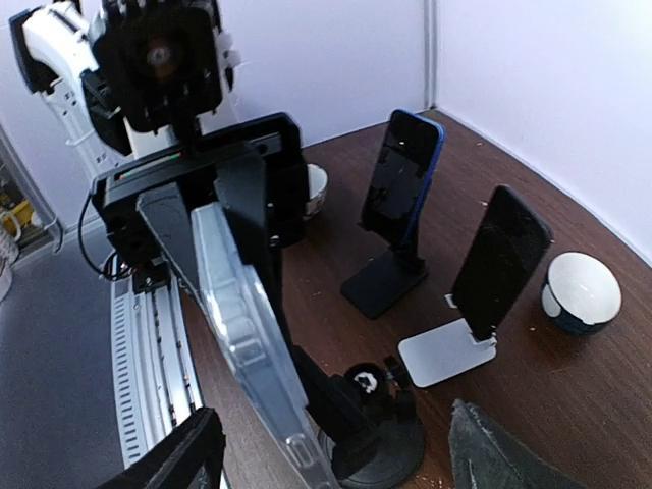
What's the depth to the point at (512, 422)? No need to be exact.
0.31 metres
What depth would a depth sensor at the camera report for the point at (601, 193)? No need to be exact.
0.51 metres
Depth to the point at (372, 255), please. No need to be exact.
0.51 metres
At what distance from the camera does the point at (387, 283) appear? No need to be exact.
0.47 metres
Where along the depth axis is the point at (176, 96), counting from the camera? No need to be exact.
0.10 metres
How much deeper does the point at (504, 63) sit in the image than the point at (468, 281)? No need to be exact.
0.28 metres
